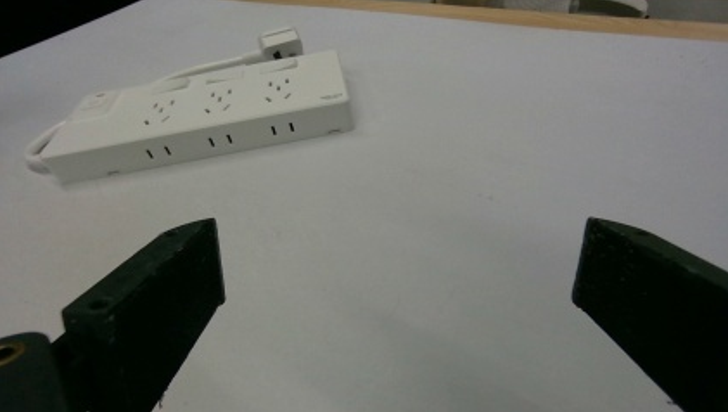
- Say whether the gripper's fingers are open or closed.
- The gripper's fingers are open, with a wide gap between them.
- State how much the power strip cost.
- Can't tell from the photo.
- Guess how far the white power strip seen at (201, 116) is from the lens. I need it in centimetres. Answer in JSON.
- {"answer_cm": 25.9}
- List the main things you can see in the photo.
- A white power strip with its cord and plug, a white tabletop with a wooden edge, and two dark gripper fingers.
